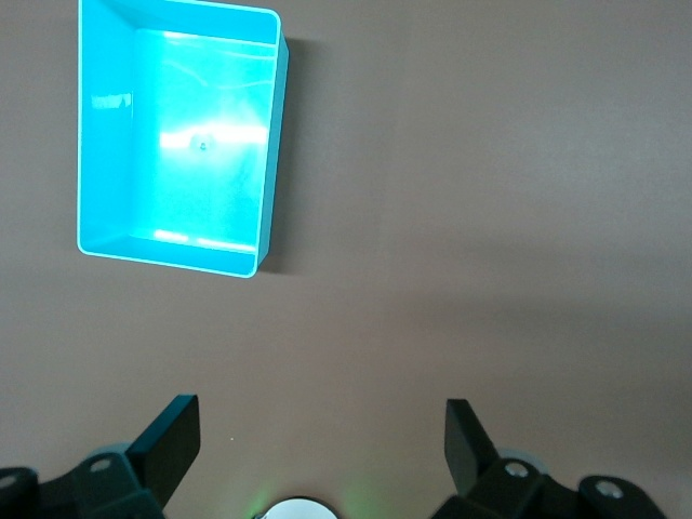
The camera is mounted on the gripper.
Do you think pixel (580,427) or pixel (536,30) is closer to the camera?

pixel (536,30)

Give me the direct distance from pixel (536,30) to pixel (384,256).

approximately 36.9 cm

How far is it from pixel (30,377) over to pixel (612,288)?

approximately 94.3 cm

